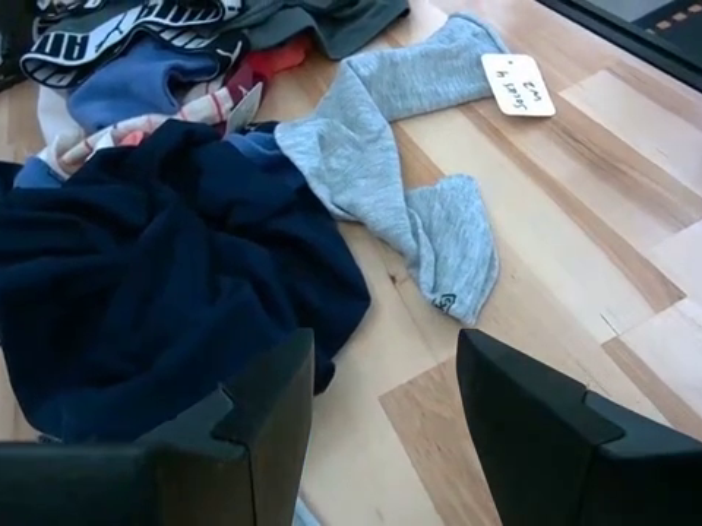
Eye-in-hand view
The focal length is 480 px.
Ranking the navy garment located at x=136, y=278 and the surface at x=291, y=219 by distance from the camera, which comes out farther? I think the surface at x=291, y=219.
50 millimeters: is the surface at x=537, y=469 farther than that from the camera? Yep.
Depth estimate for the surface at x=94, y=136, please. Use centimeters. Estimated at 28.8 centimeters.
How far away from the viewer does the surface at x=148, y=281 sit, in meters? The depth is 0.198 meters.
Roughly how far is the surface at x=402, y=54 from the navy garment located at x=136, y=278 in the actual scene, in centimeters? 20.0 centimeters
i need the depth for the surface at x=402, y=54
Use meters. Somewhere near 0.286 meters.
